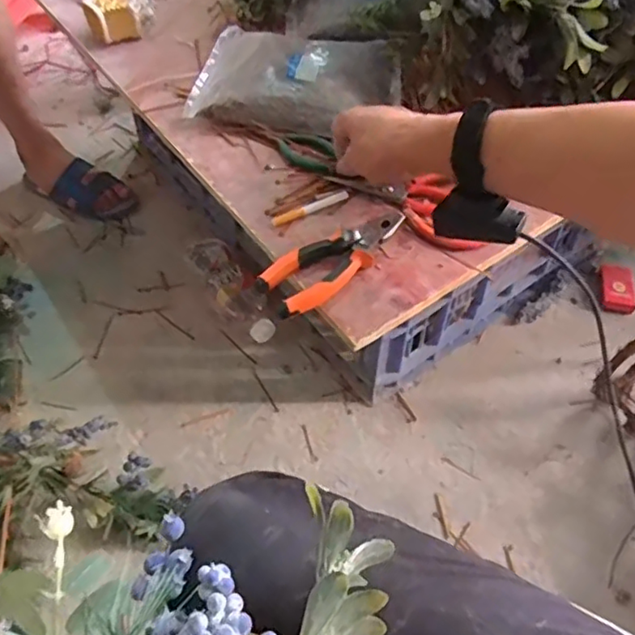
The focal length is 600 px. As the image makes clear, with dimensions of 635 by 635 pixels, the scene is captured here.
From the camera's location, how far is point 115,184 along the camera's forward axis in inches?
46.46

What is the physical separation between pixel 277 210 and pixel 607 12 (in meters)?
0.35

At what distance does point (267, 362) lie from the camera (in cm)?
102.1

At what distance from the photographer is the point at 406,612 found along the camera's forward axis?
365 millimetres

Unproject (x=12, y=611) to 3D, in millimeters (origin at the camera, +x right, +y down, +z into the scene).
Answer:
(-381, 368, 756)

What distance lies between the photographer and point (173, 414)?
97.3 centimetres

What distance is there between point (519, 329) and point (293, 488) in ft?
2.40

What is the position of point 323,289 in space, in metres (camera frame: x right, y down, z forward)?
(0.005, -0.025, 0.543)

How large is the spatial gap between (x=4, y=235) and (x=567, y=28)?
1.05 metres

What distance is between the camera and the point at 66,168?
1187mm

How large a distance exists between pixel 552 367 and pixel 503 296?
147 mm

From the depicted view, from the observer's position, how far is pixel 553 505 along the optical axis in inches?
35.13

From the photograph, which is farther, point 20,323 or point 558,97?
point 20,323

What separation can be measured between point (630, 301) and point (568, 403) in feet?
0.75

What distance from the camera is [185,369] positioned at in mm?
1015

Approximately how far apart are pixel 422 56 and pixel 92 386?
27.61 inches

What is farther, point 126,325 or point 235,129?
point 126,325

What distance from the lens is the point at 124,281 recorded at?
1109 mm

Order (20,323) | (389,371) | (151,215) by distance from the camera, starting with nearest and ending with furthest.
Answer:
1. (389,371)
2. (20,323)
3. (151,215)

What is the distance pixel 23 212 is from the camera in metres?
1.22

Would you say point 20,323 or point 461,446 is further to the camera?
point 20,323

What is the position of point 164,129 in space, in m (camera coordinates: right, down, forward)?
(-0.173, -0.212, 0.683)

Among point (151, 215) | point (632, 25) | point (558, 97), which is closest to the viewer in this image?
point (632, 25)
